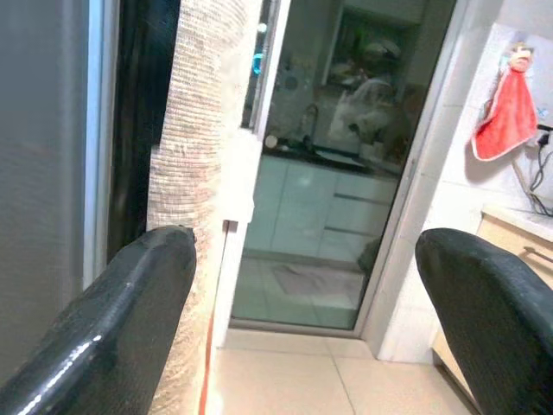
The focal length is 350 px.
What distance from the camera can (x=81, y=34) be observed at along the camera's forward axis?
9.2cm

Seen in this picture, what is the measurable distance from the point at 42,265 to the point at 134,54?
7.1 cm

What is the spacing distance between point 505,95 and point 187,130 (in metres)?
1.14

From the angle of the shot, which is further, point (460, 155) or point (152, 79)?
point (460, 155)

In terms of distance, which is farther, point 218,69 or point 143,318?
point 218,69

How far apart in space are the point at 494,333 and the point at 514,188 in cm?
125.8

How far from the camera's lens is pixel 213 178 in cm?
12.0

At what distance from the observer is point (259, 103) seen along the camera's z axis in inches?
39.14

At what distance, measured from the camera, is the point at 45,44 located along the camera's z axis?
0.297 feet

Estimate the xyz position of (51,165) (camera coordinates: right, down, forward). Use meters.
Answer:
(-0.067, -0.013, 0.101)

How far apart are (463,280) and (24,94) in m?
0.12

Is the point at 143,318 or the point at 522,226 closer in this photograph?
the point at 143,318

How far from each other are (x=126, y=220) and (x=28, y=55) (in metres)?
0.05

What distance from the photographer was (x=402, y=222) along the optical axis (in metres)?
1.24

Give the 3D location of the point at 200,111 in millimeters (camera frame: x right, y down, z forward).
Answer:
(-25, -31, 107)

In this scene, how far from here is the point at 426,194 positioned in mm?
1138

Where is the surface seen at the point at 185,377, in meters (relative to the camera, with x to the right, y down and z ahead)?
(-0.039, 0.067, 0.142)

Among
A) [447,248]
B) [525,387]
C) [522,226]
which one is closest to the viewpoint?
[525,387]

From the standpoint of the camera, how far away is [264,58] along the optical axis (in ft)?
3.18

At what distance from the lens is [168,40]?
0.311ft

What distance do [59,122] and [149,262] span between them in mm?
56

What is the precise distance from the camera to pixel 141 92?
0.322 feet

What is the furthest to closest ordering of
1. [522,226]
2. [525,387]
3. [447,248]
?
[522,226] → [447,248] → [525,387]
